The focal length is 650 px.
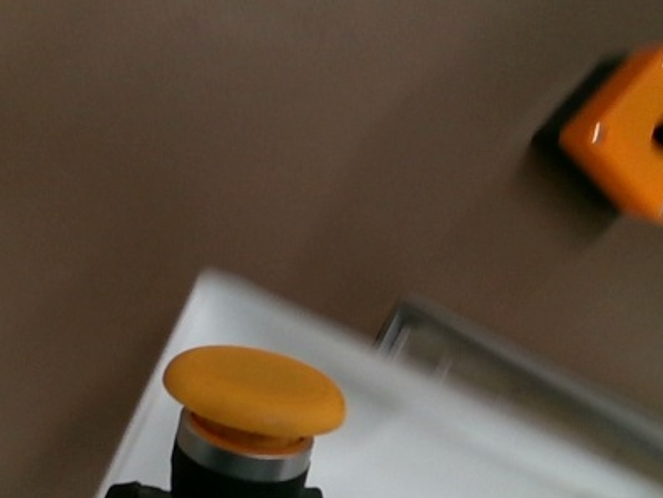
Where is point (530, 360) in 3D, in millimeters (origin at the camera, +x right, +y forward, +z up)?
(143, 483, -81)

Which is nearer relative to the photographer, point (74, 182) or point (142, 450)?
point (142, 450)

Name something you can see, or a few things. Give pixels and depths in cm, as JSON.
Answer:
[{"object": "button", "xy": [253, 418], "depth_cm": 12.4}]

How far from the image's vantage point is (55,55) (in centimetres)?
37.9

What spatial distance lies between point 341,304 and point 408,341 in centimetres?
5.4

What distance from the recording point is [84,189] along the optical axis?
39.5 cm

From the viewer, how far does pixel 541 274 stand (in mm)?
474

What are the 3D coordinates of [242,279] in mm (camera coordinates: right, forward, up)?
(-59, 428, -21)

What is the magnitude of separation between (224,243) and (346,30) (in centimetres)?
15.5

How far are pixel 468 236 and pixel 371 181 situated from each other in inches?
3.12

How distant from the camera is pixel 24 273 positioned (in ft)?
1.296

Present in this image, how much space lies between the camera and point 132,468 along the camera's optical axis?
236 millimetres

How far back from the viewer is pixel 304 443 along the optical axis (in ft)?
0.436

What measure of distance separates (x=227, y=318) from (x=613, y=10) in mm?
339

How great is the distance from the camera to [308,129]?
16.58 inches

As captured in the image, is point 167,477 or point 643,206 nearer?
point 167,477

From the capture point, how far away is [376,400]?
10.90 inches

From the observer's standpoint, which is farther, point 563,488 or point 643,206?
point 643,206
